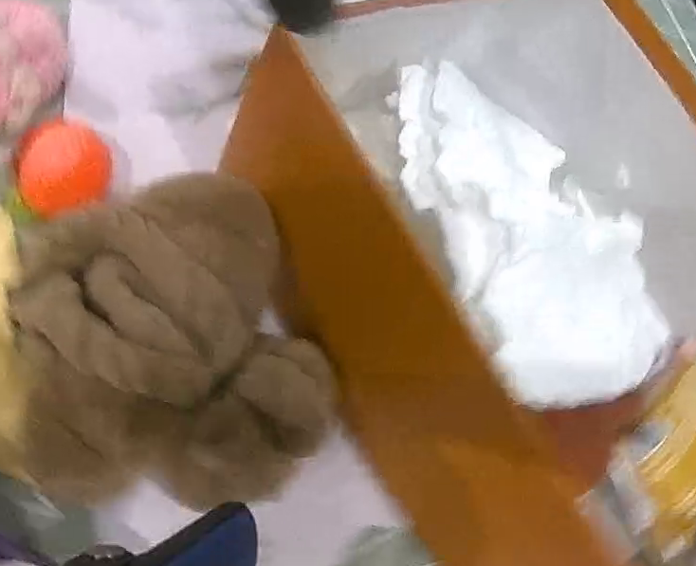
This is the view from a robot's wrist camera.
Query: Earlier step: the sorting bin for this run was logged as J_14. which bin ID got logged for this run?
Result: J_14
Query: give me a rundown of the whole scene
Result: A brown, plush-looking bundle and a bright orange ball sit on the left, with something fluffy and pink in the top corner. An orange-brown panel runs diagonally through the middle, and a crumpled white item lies on a grey surface to its right. The shot is blurry, with a dark blue object at the bottom edge and something yellow at the lower right.
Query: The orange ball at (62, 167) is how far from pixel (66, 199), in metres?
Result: 0.013 meters
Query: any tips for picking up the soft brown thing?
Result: Pinch a raised fold and lift slowly, since it looks soft and will likely deform.
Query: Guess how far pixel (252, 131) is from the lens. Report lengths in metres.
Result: 0.282 meters
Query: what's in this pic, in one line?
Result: A blurry close-up of a brown plush-looking bundle, an orange ball and a crumpled white item, with an orange-brown panel between the brown and white ones.
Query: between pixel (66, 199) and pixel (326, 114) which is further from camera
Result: pixel (66, 199)
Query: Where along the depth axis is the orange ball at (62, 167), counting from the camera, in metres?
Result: 0.274 meters
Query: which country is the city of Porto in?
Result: Portugal
